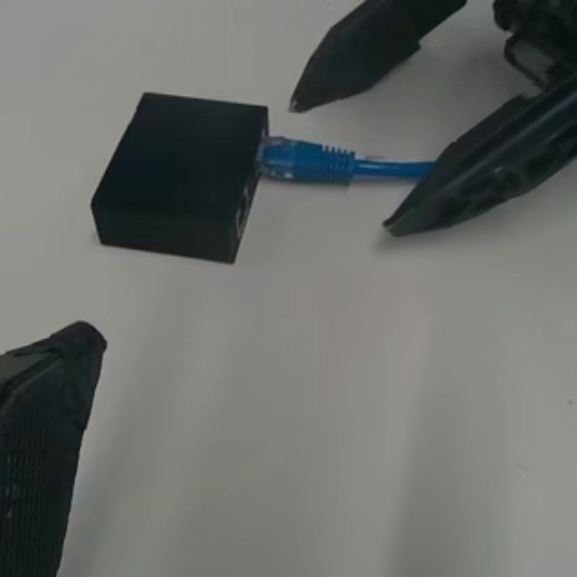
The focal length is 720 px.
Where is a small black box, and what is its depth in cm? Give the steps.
Location: (175, 195)
Endpoints: (110, 164), (256, 186)
Size in pixels = √((256 - 110)² + (186 - 164)²) = 148 px
Physical size ≈ 4.6 cm
Depth = focal length × physical size / size in pixels = 720 × 4.6 / 148 = 22.4 cm
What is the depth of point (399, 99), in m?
0.267
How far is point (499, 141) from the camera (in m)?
0.201
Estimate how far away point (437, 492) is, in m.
0.179
